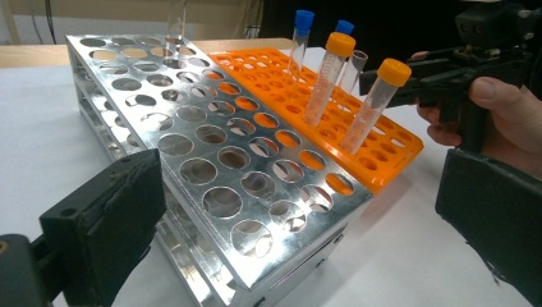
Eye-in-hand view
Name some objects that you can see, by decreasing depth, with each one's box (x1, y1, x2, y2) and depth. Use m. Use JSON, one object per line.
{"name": "blue-capped test tube", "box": [335, 19, 354, 35], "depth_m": 0.277}
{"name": "blue-capped test tube", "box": [288, 10, 314, 82], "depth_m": 0.247}
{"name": "clear glass test tube", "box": [167, 0, 188, 40], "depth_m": 0.247}
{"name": "clear glass test tube", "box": [303, 32, 355, 127], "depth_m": 0.209}
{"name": "clear glass test tube", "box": [340, 59, 412, 155], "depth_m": 0.191}
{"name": "silver metal tube rack", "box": [66, 35, 373, 306], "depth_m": 0.136}

